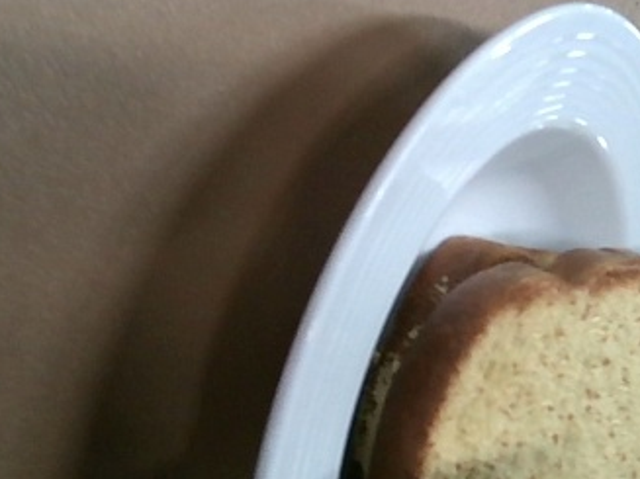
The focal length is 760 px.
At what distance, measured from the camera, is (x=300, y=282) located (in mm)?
176

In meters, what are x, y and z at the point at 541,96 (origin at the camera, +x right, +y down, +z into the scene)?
(0.054, -0.035, 0.182)

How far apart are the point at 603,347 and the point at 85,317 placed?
4.58 inches

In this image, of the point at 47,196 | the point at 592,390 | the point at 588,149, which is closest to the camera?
the point at 47,196

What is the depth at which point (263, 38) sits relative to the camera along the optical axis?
0.500ft

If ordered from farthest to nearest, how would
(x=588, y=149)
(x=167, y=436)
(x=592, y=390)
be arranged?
(x=588, y=149) > (x=592, y=390) > (x=167, y=436)

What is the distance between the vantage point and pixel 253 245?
163 millimetres

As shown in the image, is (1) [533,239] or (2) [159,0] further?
(1) [533,239]

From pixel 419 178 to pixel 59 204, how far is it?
65 mm

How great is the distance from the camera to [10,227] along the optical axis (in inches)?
4.83

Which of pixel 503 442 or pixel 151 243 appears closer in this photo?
pixel 151 243

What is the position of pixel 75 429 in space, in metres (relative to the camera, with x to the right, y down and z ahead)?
(-0.044, 0.034, 0.139)

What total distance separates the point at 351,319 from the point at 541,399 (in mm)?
57

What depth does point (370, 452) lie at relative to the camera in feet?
0.559

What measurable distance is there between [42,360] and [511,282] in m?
0.095

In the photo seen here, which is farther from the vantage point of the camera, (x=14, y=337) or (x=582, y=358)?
(x=582, y=358)

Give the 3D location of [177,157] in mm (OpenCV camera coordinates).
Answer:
(-26, -15, 143)

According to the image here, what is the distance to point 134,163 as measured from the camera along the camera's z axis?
13.7 cm

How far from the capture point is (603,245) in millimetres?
249

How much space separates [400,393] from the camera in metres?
0.165

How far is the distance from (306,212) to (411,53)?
0.050m

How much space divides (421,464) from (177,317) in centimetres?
5.9

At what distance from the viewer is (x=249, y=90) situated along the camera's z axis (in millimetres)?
153
